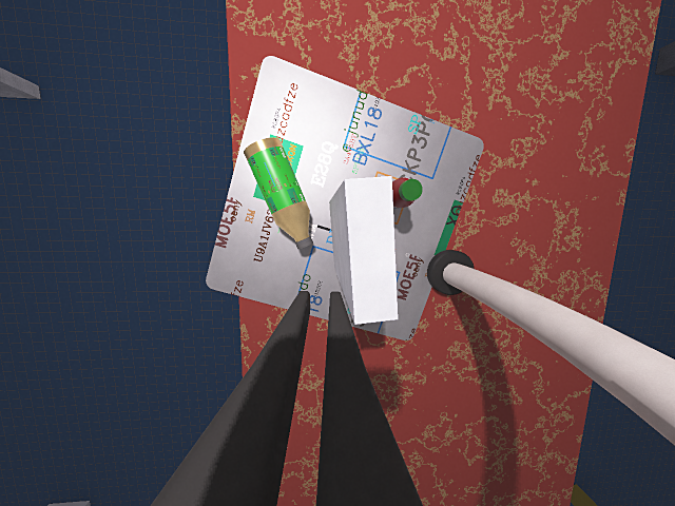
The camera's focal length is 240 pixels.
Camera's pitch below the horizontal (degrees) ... 81
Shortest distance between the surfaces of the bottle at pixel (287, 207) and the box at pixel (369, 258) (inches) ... 1.4
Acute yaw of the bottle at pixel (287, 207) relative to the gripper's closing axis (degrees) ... 66
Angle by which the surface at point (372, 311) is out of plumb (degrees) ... 90
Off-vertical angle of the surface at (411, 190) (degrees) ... 90
